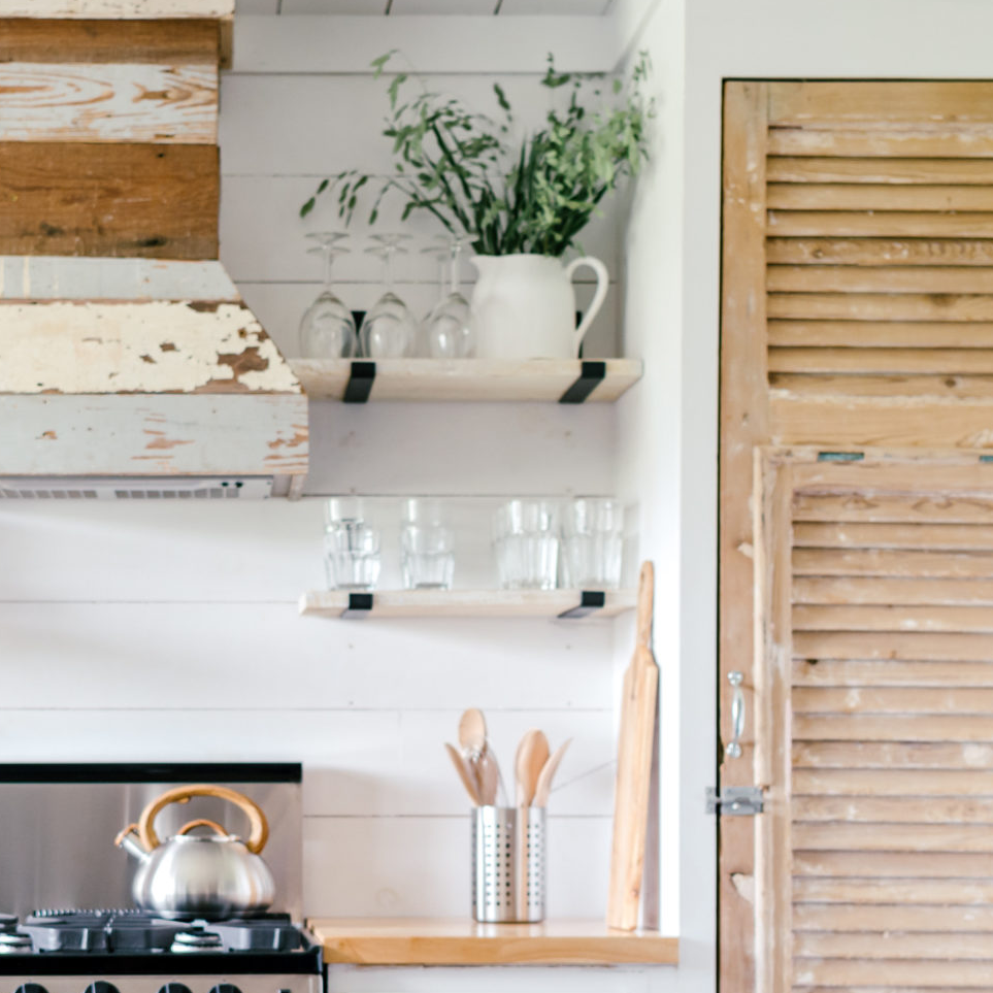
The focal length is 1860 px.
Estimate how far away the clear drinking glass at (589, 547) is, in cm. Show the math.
Edge pixels: (595, 496), (591, 588)
True span ≈ 15.1 cm
Span in pixels = √((595 - 591)² + (588 - 496)²) = 92 px
Distance from the camera = focal length × true span / span in pixels = 1860 × 15.1 / 92 = 305.3 cm
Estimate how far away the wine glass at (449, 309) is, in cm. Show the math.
Edge pixels: (451, 240), (454, 359)
True span ≈ 19.9 cm
Span in pixels = √((454 - 451)² + (359 - 240)²) = 119 px
Distance from the camera = focal length × true span / span in pixels = 1860 × 19.9 / 119 = 311.0 cm
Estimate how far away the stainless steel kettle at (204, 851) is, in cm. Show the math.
Edge pixels: (116, 841), (267, 841)
True span ≈ 23.4 cm
Span in pixels = 267 - 116 = 151 px
Distance from the camera = focal length × true span / span in pixels = 1860 × 23.4 / 151 = 288.2 cm
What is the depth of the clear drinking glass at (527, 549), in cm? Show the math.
Edge pixels: (527, 498), (527, 589)
True span ≈ 14.9 cm
Span in pixels = 589 - 498 = 91 px
Distance from the camera = focal length × true span / span in pixels = 1860 × 14.9 / 91 = 304.5 cm
